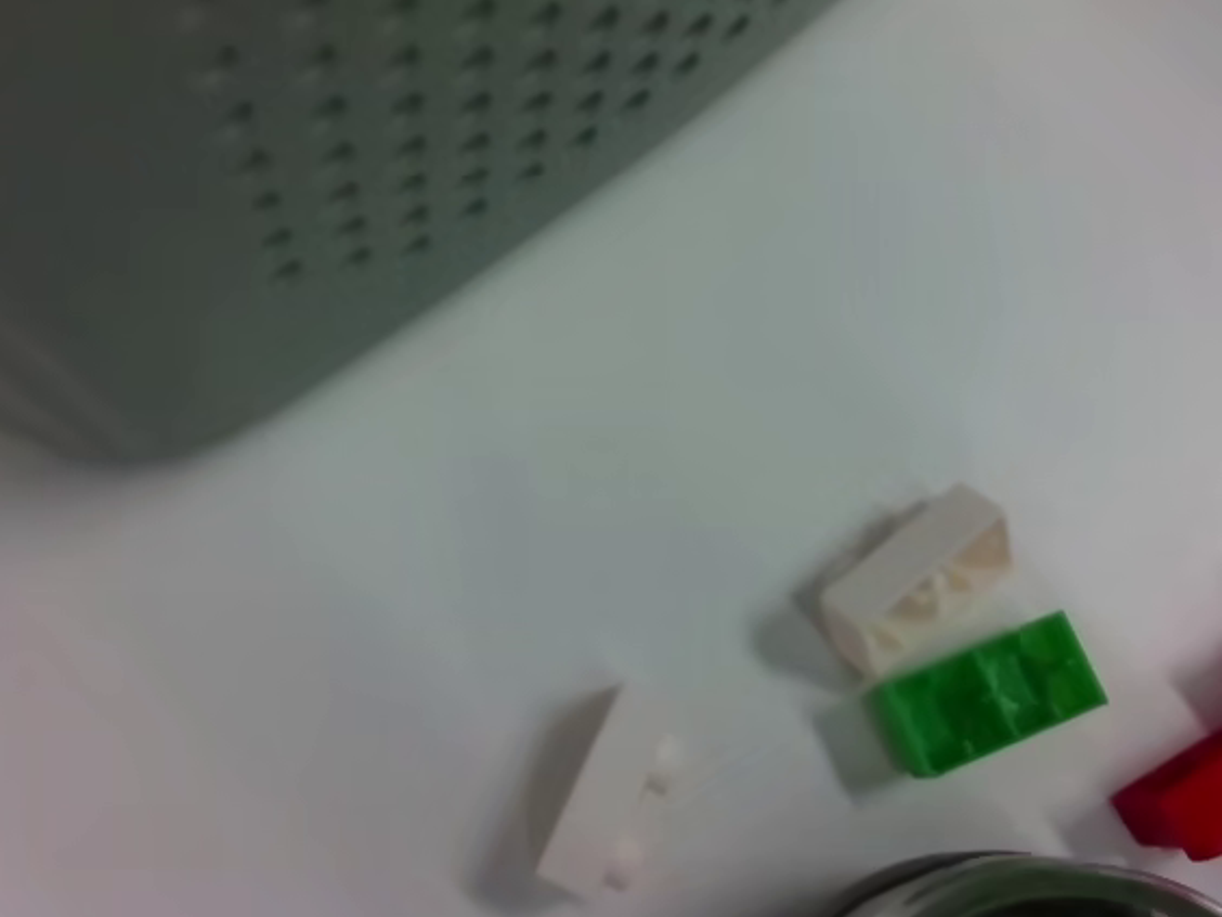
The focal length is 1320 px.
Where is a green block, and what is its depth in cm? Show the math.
Pixel: (989, 694)
Endpoints: (880, 740), (1085, 658)
Size in the image = √((1085 - 880)² + (740 - 658)²) = 221 px
Actual size ≈ 3.5 cm
Depth = focal length × actual size / size in the image = 1320 × 3.5 / 221 = 20.9 cm
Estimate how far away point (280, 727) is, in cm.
21.6
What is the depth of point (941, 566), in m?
0.214
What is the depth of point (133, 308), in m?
0.149
